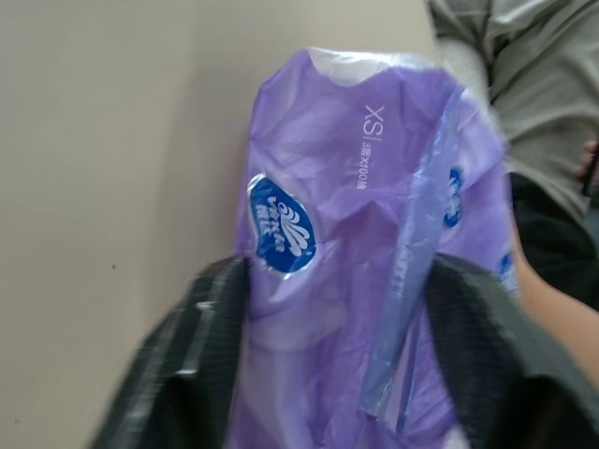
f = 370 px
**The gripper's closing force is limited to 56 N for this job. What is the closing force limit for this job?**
The closing force limit is 56 N.

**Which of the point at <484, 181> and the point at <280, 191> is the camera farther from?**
the point at <484, 181>

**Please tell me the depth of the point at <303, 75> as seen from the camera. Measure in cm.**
11.4 cm

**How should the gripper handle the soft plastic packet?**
Grip it gently from the sides so the thin wrapping doesn't tear or get crushed.

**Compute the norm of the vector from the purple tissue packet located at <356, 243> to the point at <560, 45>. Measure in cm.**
60.7 cm

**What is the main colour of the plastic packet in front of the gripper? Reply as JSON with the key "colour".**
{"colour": "purple"}

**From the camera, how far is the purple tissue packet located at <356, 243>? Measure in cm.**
10.7 cm

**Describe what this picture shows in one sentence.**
A shiny purple plastic packet with blue and white logos is between two dark gripper fingers over a plain greyish-beige surface, with part of a person visible at the right.

